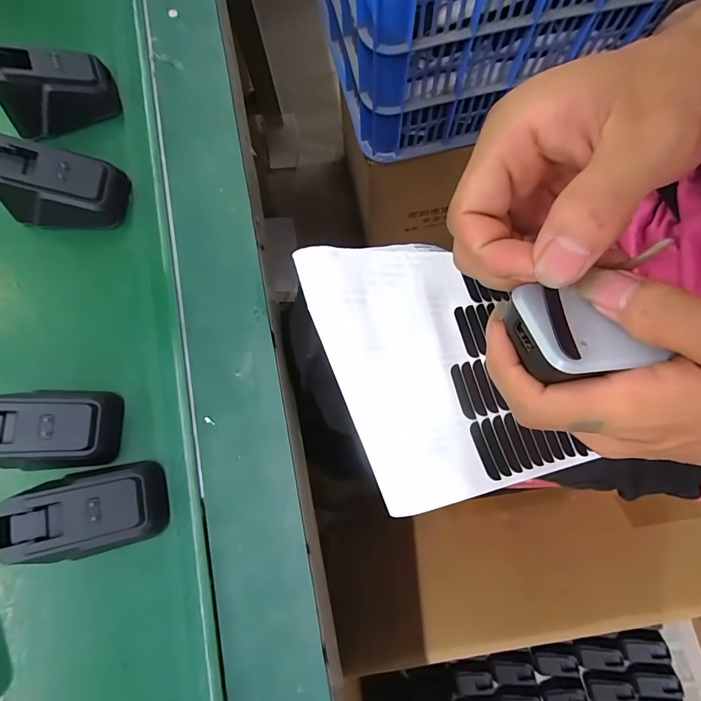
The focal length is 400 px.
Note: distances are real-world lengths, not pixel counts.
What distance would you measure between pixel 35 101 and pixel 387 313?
26.6 centimetres

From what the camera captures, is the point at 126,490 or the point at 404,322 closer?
the point at 126,490

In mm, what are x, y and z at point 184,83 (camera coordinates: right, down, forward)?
(-116, -188, 297)

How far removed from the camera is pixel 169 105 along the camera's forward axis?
29.3 centimetres

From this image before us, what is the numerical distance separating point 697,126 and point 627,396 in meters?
0.09

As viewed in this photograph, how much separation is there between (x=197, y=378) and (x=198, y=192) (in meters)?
0.12

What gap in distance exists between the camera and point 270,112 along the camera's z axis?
1.02m

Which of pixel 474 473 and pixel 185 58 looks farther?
pixel 185 58

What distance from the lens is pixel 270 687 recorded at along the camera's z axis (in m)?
0.20

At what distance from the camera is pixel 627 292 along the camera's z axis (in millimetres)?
146

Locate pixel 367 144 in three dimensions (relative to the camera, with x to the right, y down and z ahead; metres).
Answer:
(0.032, -0.327, 0.647)

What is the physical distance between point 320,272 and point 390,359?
6.9cm

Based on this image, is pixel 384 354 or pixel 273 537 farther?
pixel 384 354

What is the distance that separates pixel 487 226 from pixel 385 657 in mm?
485

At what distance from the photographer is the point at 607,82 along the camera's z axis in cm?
13.6

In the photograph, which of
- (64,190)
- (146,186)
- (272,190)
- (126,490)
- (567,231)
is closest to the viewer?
(567,231)

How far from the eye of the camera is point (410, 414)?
0.24m

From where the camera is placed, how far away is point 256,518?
217mm

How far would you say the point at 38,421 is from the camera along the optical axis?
0.22 m

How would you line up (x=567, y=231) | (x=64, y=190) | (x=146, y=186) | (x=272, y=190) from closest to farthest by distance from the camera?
1. (x=567, y=231)
2. (x=64, y=190)
3. (x=146, y=186)
4. (x=272, y=190)

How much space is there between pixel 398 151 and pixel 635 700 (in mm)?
916

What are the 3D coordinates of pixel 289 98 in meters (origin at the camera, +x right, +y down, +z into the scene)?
(-0.178, -0.771, 1.266)

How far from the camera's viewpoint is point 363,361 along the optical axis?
0.24m
